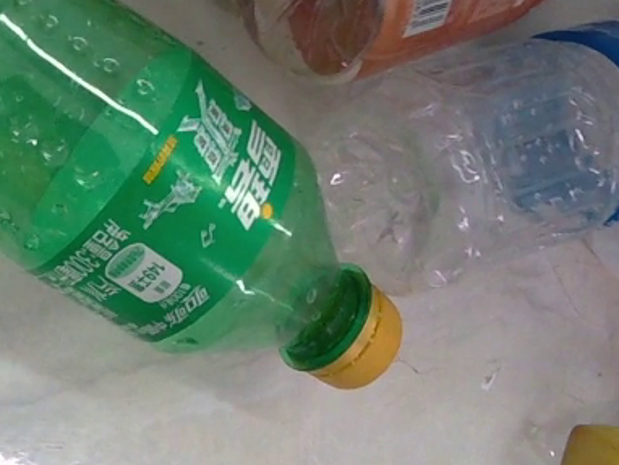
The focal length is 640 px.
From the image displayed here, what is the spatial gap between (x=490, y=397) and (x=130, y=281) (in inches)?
7.20

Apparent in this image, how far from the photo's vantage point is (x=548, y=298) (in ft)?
0.89

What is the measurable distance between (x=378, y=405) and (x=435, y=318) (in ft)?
0.12

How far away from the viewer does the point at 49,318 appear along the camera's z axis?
167mm

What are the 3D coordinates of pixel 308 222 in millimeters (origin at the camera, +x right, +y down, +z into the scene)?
(0, -2, 137)

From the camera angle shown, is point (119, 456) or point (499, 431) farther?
point (499, 431)

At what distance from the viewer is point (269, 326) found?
0.14 meters

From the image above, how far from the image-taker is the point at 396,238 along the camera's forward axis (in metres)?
0.16

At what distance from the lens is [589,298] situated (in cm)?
28.4

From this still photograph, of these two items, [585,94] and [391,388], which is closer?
[585,94]

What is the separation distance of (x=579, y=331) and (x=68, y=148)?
241mm

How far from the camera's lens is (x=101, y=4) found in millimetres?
115

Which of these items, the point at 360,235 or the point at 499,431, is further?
the point at 499,431

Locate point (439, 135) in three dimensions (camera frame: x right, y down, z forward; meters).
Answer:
(0.030, -0.023, 0.153)

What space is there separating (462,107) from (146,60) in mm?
80

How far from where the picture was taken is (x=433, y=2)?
0.14 metres

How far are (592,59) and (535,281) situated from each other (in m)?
0.10

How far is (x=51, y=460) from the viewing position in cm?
17.2

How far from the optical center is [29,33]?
0.10m

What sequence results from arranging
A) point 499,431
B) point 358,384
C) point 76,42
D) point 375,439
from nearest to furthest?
point 76,42, point 358,384, point 375,439, point 499,431

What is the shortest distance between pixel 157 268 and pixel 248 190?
0.92 inches

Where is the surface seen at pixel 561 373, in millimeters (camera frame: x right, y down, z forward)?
(105, 59, 282)

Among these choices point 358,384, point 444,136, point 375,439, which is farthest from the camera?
point 375,439
